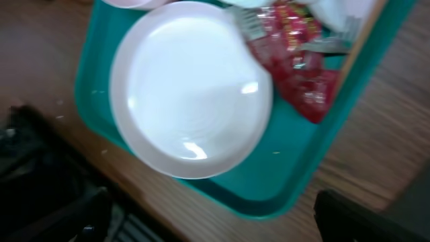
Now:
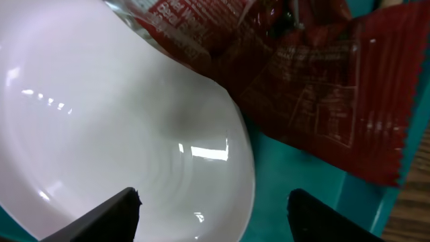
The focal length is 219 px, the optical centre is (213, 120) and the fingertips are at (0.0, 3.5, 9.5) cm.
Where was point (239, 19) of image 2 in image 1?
[284, 57]
